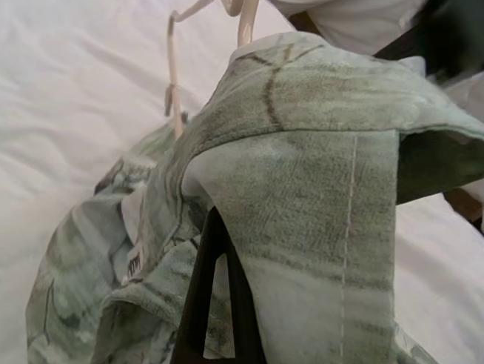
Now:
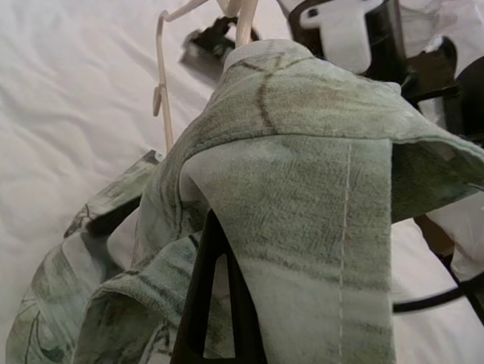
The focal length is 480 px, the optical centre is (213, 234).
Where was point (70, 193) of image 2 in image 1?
[47, 209]
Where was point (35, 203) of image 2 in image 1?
[9, 225]
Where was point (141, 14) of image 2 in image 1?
[103, 12]
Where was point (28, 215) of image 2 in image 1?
[3, 239]
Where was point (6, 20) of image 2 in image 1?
out of view
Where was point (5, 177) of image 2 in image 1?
out of view
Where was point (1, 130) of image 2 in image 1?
out of view
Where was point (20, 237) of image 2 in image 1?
out of view
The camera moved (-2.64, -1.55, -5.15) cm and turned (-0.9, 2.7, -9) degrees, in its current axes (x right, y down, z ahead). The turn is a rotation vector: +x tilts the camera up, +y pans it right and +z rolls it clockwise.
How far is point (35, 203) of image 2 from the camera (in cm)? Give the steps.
In image 1: (9, 225)
Lens distortion: small
With the camera's turn undone = (9, 225) rotated by (0.9, -2.7, 9) degrees = (-14, 183)
Shift in x = -14 - 35 = -49 px
Pixels from centre = -14 - 213 = -227 px
Depth = (focal length * move right - pixels from centre * move ahead) / shift = (480 * (-2.64) - (-227) * (-5.15)) / (-49) = (-1267.2 - 1169.05) / (-49) = -2436.25 / (-49) = 49.7 cm
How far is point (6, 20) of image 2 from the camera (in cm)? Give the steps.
In image 1: out of view, so can't triangulate
Estimated depth ≈ 58.0 cm
